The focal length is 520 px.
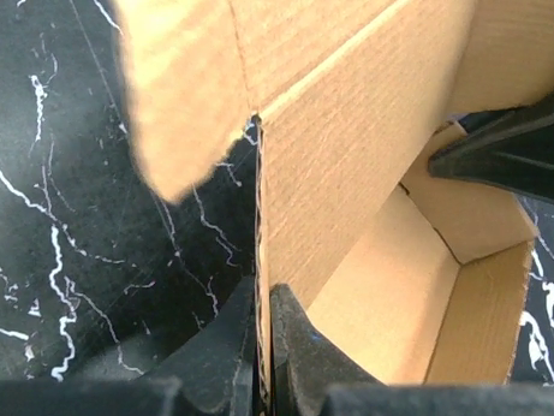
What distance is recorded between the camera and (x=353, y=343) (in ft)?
0.849

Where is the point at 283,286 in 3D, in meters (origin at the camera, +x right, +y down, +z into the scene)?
(0.002, 0.021, 0.137)

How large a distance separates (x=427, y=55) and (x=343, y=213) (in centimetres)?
6.8

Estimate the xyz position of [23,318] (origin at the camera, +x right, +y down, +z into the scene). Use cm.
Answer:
(-9.2, 4.0, 18.6)

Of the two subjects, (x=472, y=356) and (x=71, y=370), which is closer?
(x=71, y=370)

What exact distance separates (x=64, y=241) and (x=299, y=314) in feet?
0.403

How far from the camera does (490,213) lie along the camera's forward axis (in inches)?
11.60

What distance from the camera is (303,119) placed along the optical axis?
120mm

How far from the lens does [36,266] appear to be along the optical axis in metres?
0.192

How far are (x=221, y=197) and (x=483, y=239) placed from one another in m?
0.161

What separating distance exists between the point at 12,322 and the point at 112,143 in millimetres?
82

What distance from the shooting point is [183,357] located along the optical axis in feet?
0.294

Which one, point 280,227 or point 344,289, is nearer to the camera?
point 280,227

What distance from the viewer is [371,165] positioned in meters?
0.186

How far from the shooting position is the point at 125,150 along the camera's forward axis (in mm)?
223

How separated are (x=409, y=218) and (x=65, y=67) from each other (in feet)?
0.646

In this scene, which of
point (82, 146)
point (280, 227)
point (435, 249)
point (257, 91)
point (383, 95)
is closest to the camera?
point (257, 91)

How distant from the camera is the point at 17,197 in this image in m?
0.195

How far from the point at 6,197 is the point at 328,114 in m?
0.130

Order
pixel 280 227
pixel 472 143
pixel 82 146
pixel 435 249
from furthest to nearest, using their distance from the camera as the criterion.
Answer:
pixel 435 249, pixel 472 143, pixel 82 146, pixel 280 227

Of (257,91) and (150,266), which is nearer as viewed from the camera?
(257,91)

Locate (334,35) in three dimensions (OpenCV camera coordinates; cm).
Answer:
(1.4, -4.1, 12.6)

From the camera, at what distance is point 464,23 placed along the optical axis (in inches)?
8.73
